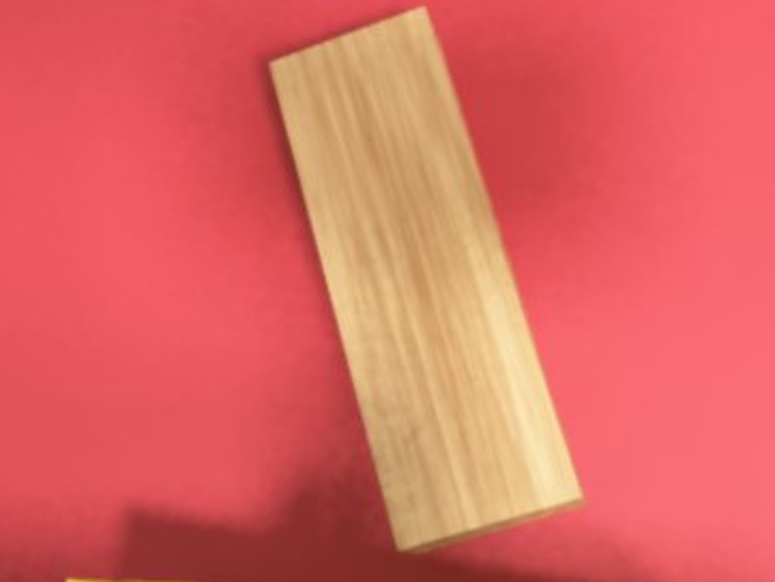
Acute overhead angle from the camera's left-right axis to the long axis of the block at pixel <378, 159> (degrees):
75
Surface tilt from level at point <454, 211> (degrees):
0
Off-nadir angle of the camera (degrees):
19
